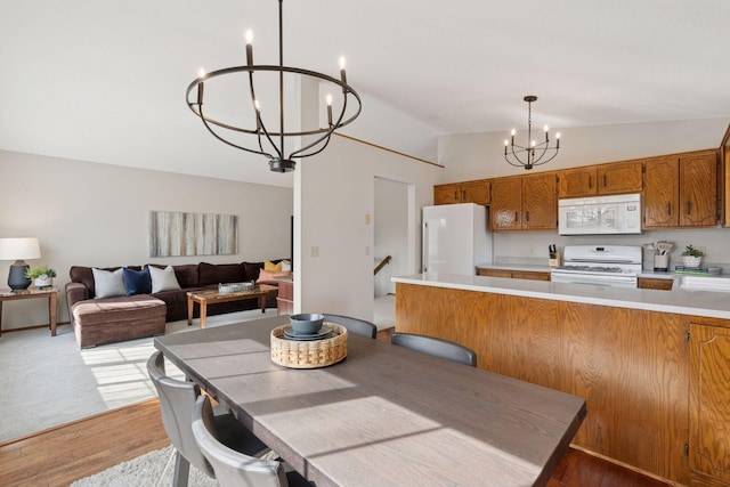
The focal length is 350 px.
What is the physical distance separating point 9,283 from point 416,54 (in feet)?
17.7

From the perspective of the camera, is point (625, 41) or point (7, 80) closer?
point (625, 41)

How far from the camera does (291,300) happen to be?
392cm

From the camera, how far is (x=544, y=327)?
217 cm

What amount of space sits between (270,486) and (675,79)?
3.65m

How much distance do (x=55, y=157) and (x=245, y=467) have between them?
19.7ft

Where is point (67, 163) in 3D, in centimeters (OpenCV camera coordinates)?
(-419, -113, 499)

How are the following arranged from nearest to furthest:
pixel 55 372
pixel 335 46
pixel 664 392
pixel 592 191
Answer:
1. pixel 664 392
2. pixel 335 46
3. pixel 55 372
4. pixel 592 191

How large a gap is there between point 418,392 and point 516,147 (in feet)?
14.9

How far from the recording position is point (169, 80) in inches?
127

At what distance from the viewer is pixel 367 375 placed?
132cm

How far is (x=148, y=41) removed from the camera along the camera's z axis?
8.39 feet

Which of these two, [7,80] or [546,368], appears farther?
[7,80]

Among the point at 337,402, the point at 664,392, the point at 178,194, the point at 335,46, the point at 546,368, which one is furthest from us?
the point at 178,194

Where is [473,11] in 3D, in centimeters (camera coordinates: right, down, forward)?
(63, -135, 206)

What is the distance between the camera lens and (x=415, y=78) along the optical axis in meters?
3.14

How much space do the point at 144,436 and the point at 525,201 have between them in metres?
4.61

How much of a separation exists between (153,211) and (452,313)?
17.1ft

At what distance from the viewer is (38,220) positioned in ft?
15.6

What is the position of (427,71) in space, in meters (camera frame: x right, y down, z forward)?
(0.52, -1.44, 2.96)

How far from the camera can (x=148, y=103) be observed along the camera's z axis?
12.3ft

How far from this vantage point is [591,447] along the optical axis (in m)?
2.02

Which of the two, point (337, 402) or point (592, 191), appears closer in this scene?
point (337, 402)
